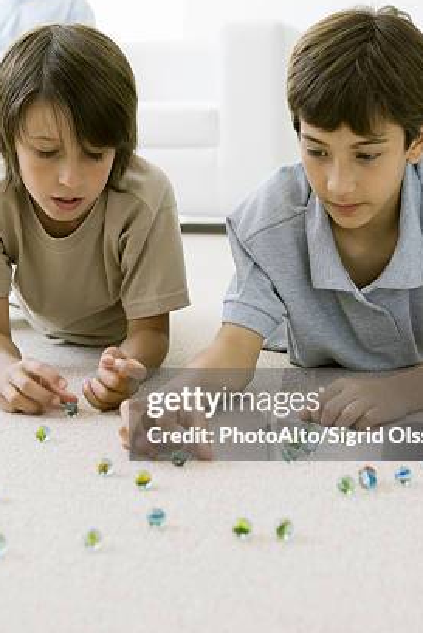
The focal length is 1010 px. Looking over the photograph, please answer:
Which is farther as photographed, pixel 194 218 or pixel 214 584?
pixel 194 218

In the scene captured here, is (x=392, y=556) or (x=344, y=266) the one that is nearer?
(x=392, y=556)

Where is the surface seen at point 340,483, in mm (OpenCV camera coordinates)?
(105, 137, 842)

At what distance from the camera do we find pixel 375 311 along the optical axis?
1176 millimetres

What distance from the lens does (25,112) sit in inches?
43.9

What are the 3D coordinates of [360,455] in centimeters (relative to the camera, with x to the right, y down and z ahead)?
(14, 13, 94)

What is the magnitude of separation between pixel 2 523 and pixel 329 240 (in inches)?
20.3

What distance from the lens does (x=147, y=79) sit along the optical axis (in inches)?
134

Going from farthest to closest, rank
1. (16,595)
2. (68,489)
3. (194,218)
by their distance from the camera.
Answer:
1. (194,218)
2. (68,489)
3. (16,595)

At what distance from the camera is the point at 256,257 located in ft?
3.80

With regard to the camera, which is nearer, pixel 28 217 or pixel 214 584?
pixel 214 584

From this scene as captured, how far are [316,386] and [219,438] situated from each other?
237 millimetres

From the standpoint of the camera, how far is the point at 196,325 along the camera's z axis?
5.19 feet

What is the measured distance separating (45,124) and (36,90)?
0.13ft

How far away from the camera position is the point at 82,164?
1.13 meters

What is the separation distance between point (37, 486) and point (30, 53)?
523mm

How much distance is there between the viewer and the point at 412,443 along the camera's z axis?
0.97 m

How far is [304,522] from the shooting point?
0.78 m

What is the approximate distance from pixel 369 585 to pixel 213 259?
5.58 ft

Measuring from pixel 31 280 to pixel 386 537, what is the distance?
0.72 m

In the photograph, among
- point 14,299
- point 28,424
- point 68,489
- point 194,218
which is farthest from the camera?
point 194,218

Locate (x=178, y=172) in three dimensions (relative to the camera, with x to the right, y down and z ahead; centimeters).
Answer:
(-9, -42, 291)

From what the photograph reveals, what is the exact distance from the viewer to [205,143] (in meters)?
2.89
